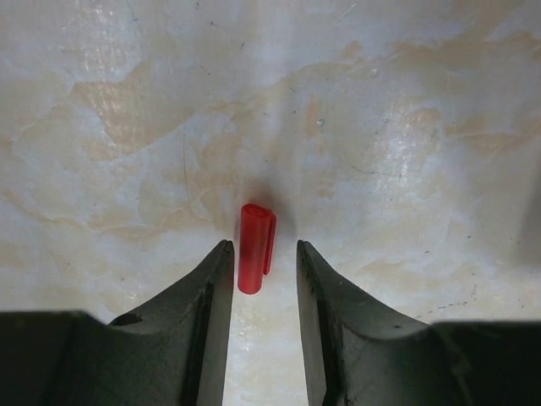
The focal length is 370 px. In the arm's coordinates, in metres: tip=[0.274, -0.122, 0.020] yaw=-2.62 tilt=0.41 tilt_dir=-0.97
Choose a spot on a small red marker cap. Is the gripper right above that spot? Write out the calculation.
Small red marker cap: at (257, 216)
Spot straight below the gripper: (264, 247)
Error right in the image ≈ -0.003 m
Error up in the image ≈ 0.015 m
Image right, in the arm's axes = (cos(yaw), sin(yaw)) = (cos(-2.62), sin(-2.62)) = (-0.867, -0.498)
Image up, in the arm's axes = (-sin(yaw), cos(yaw)) = (0.498, -0.867)
Move = error right · image right + error up · image up = -0.003 · (-0.867, -0.498) + 0.015 · (0.498, -0.867) = (0.010, -0.012) m
Goal = tip + move = (0.274, -0.122) + (0.010, -0.012) = (0.284, -0.134) m
Length of the move = √(0.010² + (-0.012)²) = 0.016 m
Lined up (within 0.02 m)? 0.016 < 0.02, so yes
